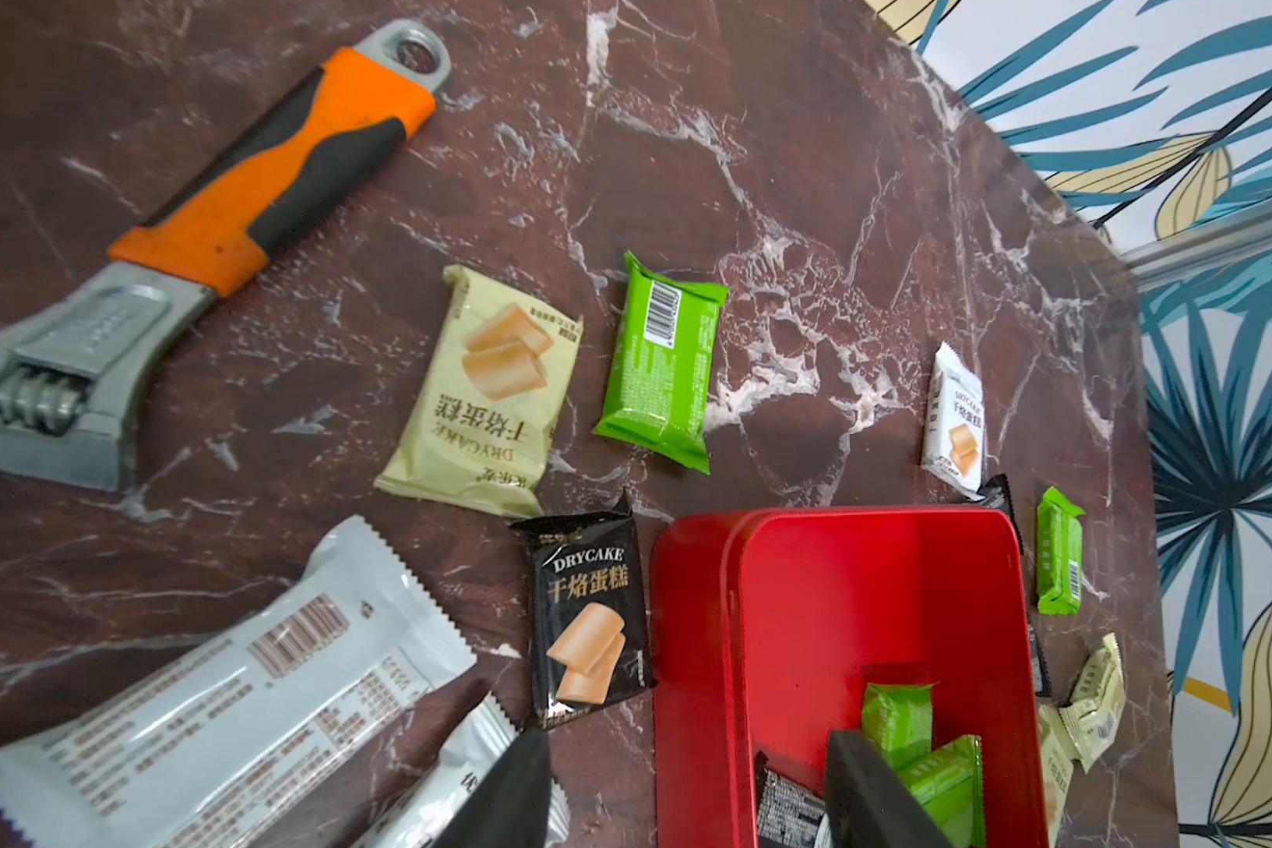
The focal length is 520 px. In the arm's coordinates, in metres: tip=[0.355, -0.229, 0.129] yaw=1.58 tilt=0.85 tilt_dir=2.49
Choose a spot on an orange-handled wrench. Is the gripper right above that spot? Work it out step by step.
Orange-handled wrench: at (183, 234)
Going straight down, the gripper lands at: (504, 656)
Error right in the image: about -0.096 m
Error up in the image: about 0.113 m
Image right, in the arm's axes = (cos(yaw), sin(yaw)) = (cos(1.58), sin(1.58)) = (-0.009, 1.000)
Image up, in the arm's axes = (-sin(yaw), cos(yaw)) = (-1.000, -0.009)
Move = error right * image right + error up * image up = -0.096 * (-0.009, 1.000) + 0.113 * (-1.000, -0.009) = (-0.112, -0.097) m
New position = tip + move = (0.355, -0.229) + (-0.112, -0.097) = (0.243, -0.326) m
Distance to move = sqrt((-0.112)^2 + (-0.097)^2) = 0.148 m
Lined up (within 0.02 m)? 0.148 >= 0.02, so no
